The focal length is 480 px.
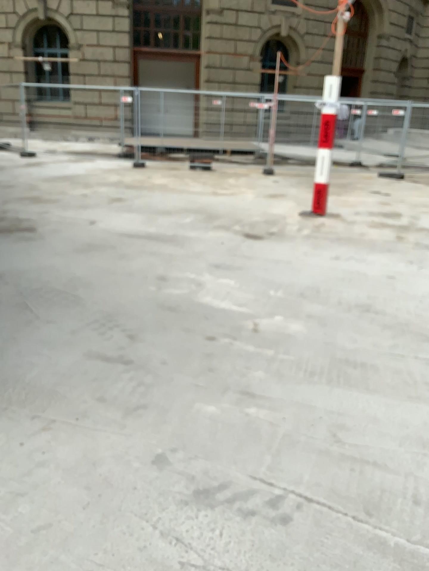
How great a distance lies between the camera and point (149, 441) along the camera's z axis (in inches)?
85.5

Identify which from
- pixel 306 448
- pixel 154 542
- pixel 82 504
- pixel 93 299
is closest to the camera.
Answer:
pixel 154 542

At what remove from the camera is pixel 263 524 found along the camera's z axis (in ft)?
5.79

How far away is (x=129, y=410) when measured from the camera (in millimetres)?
2391

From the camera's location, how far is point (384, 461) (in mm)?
2127

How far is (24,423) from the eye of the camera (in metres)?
2.23

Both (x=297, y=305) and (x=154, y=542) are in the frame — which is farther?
(x=297, y=305)

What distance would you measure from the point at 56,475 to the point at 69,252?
3248 mm

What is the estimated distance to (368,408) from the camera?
2.53m

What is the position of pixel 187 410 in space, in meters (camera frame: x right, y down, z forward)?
(-0.14, 0.64, 2.43)

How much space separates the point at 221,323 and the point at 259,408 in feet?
3.55

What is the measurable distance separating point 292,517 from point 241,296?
233cm

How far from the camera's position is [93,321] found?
11.1 feet

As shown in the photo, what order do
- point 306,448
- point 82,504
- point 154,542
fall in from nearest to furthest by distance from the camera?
point 154,542 → point 82,504 → point 306,448

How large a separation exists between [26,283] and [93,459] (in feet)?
7.66

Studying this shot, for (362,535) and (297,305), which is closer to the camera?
(362,535)

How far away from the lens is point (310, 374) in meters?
2.84

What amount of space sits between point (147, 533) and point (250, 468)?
0.53m

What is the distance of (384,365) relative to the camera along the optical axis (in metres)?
2.99

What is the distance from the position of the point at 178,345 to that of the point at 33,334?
940 mm

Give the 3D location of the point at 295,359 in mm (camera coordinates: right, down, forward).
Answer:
(499, 473, 3016)

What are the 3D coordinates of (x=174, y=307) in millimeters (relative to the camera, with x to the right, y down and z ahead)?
(-317, 185, 3709)

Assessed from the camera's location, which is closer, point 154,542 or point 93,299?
point 154,542
